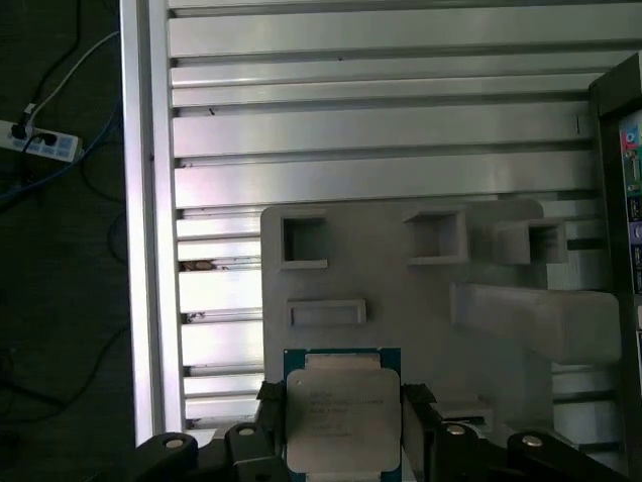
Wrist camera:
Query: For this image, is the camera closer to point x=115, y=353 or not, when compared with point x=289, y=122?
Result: no
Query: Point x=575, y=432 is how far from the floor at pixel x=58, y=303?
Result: 1.221 m
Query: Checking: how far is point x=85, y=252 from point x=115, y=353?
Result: 0.294 m
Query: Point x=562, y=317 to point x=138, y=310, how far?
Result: 0.275 m
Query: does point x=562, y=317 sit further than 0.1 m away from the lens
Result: yes
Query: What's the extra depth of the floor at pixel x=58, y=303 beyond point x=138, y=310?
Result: 0.797 m
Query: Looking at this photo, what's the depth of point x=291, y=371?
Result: 0.145 m
